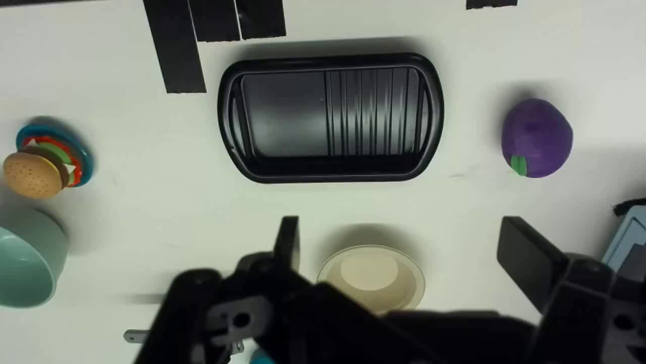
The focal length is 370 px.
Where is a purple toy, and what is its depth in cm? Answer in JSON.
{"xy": [537, 129], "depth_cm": 39.3}
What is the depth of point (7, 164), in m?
0.47
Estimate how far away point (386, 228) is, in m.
0.54
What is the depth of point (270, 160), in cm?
49.1
